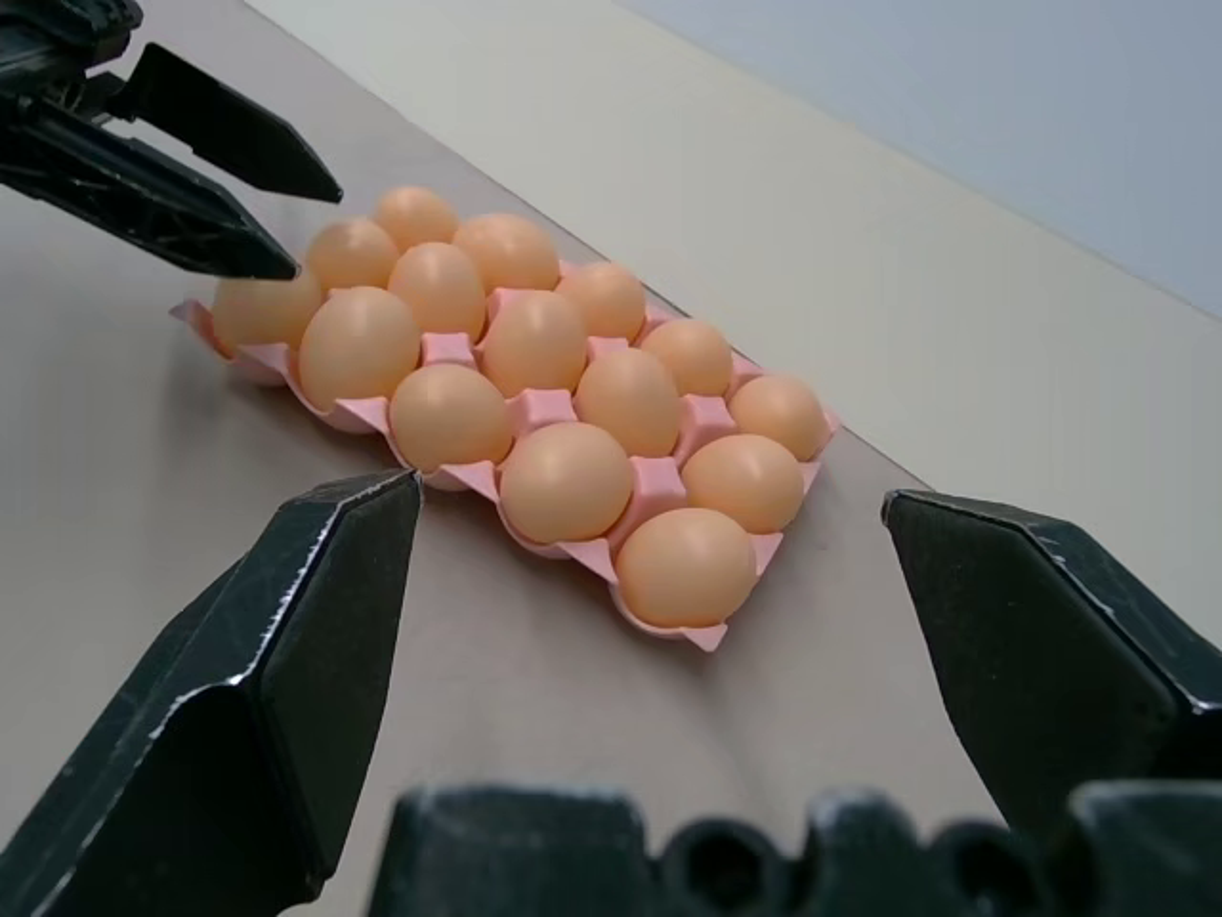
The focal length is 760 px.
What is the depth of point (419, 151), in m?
0.480
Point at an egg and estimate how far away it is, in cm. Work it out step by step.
Position in the image: (566, 476)
Endpoints: (501, 483), (631, 483)
Size in pixels = 631 - 501 = 130 px
Real size ≈ 4.1 cm
Distance = focal length × real size / size in pixels = 760 × 4.1 / 130 = 24.0 cm
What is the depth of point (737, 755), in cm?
23.0
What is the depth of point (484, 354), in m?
0.293
